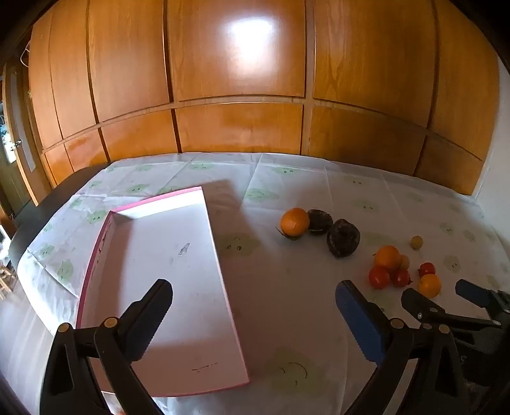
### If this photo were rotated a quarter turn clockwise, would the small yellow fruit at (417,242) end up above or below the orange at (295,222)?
below

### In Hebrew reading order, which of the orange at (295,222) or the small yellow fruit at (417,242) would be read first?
the small yellow fruit

